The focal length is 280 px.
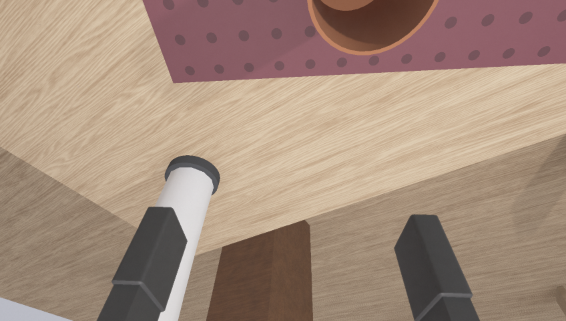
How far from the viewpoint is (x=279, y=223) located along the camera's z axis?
578mm

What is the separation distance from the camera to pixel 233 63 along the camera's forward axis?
345mm

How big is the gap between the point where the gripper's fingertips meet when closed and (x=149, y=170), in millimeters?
441

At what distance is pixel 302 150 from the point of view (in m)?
0.44

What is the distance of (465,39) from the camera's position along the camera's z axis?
31.4cm

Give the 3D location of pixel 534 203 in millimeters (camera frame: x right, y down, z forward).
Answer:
(1503, 257, 1658)

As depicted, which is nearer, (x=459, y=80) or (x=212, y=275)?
(x=459, y=80)

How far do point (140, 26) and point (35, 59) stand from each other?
157 millimetres

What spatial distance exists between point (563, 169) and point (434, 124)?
1660mm

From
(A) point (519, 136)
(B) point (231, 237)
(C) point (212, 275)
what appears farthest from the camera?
(C) point (212, 275)

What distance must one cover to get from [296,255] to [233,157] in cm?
126.6

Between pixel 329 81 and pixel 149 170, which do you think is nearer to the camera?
pixel 329 81

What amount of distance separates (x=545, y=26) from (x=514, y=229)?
207.9 centimetres

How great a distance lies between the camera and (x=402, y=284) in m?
2.48

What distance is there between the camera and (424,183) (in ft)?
5.19

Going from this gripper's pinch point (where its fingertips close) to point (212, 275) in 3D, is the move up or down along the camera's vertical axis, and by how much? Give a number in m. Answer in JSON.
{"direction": "down", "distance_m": 1.019}

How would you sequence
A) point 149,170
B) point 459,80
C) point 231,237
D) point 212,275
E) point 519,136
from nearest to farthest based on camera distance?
1. point 459,80
2. point 519,136
3. point 149,170
4. point 231,237
5. point 212,275

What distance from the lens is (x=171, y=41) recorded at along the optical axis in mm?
329

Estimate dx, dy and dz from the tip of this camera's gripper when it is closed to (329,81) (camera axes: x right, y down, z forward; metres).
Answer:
(0.057, -0.129, 0.245)

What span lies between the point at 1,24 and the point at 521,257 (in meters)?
2.90

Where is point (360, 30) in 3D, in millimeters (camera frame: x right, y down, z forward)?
(70, -117, 249)

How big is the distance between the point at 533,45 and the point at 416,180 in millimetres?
235

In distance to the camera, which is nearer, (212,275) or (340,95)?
(340,95)

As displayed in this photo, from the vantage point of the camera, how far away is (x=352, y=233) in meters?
1.95

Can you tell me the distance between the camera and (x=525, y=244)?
6.424 feet

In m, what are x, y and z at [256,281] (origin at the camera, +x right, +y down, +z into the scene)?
(-0.126, 0.580, 1.328)

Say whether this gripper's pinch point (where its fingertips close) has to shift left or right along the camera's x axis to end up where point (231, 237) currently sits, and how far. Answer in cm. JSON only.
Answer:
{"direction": "left", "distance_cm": 11.8}
